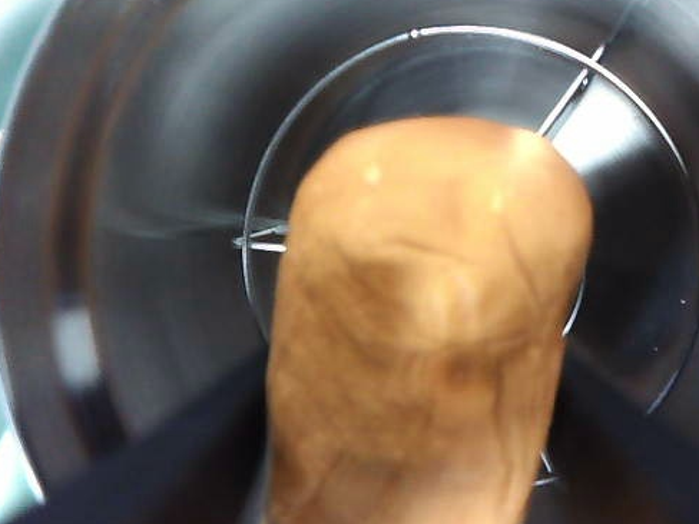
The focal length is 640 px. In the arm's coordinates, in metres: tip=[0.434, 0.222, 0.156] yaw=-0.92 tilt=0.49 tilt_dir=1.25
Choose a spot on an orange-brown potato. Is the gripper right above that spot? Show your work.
Orange-brown potato: pixel (433, 264)
Where the gripper would land: (410, 360)
Offset right in the image ≈ 0.013 m
Offset up in the image ≈ 0.020 m
Image right, in the arm's axes = (cos(yaw), sin(yaw)) = (cos(-0.92), sin(-0.92)) = (0.606, -0.796)
Image up, in the arm's axes = (-sin(yaw), cos(yaw)) = (0.796, 0.606)
Move = offset right × image right + offset up × image up = 0.013 × (0.606, -0.796) + 0.020 × (0.796, 0.606) = (0.024, 0.002) m
Target = tip + move = (0.434, 0.222) + (0.024, 0.002) = (0.458, 0.224) m
Length of the move = √(0.024² + 0.002²) = 0.024 m
Lined up (within 0.02 m)? 0.024 ≥ 0.02, so no
